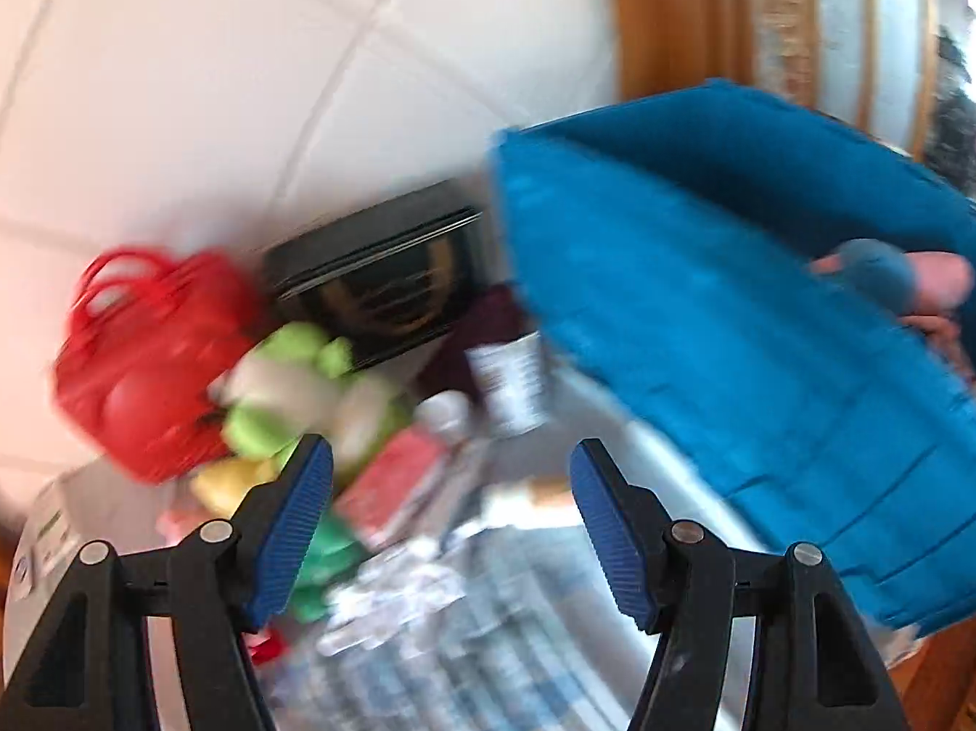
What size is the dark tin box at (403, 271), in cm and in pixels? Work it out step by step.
Real size ≈ 23.2 cm
Opposite edges: (289, 319), (479, 240)
Apparent size = √((479 − 289)² + (319 − 240)²) = 206 px
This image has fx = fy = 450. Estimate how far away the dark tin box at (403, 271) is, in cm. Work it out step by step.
Depth = focal length × real size / apparent size = 450 × 23.2 / 206 = 50.7 cm
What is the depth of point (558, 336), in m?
0.43
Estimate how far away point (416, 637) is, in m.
0.30
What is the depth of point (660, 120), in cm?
44.0
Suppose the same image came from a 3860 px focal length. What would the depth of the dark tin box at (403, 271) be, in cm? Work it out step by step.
Depth = focal length × real size / apparent size = 3860 × 23.2 / 206 = 434.7 cm
